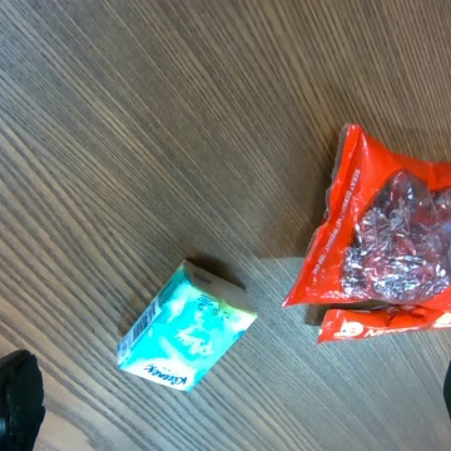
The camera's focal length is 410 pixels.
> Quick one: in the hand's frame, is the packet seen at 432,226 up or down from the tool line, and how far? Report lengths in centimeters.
down by 2.7 cm
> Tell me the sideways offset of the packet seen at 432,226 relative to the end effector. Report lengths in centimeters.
right by 10.6 cm
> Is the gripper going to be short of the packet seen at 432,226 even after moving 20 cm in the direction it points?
no
